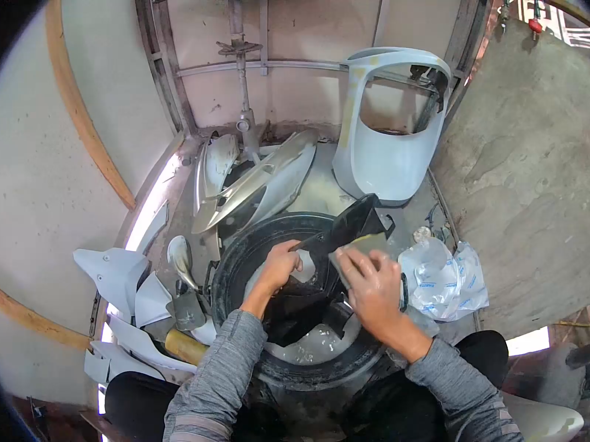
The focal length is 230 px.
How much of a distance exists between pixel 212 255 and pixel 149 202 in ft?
1.88

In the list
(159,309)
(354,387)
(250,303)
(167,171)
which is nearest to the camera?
(250,303)

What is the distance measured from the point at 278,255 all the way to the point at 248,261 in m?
0.24

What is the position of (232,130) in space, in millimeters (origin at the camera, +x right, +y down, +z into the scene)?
(-365, -519, 1194)

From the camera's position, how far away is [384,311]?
28.9 cm

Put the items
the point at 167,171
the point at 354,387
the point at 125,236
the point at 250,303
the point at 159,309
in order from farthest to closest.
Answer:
the point at 167,171 → the point at 125,236 → the point at 159,309 → the point at 354,387 → the point at 250,303

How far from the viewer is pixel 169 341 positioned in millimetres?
536

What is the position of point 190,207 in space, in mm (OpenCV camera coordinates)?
(-471, -65, 946)

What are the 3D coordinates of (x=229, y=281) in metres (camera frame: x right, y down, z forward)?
(-0.175, 0.157, 0.569)

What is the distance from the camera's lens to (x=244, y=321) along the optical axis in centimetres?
33.5

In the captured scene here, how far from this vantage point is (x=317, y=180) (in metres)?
0.99

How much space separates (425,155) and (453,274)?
1.612 feet

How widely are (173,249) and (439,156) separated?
4.143 feet

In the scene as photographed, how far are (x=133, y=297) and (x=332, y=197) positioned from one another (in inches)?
34.58

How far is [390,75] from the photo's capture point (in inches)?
32.83

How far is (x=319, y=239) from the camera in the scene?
45.0 cm

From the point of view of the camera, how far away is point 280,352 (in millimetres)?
532

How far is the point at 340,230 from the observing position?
16.29 inches

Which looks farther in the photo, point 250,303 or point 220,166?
point 220,166

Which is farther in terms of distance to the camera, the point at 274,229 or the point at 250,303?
the point at 274,229

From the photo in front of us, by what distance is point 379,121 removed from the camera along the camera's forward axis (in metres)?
1.14

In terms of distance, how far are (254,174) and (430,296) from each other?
682mm

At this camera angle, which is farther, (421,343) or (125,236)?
(125,236)
